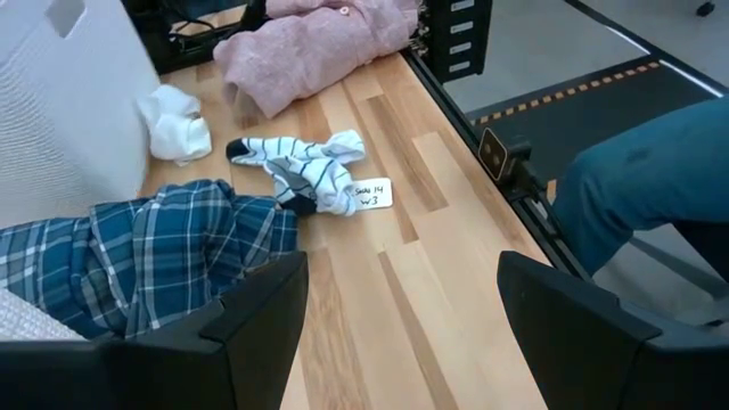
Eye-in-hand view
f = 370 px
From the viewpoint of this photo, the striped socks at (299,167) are 36.0 cm away.
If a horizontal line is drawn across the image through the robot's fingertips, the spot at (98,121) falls above it.
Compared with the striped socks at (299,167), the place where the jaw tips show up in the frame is lower.
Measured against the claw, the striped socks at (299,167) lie left.
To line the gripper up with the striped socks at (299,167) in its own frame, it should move 7.8 cm to the left and 3.0 cm down.
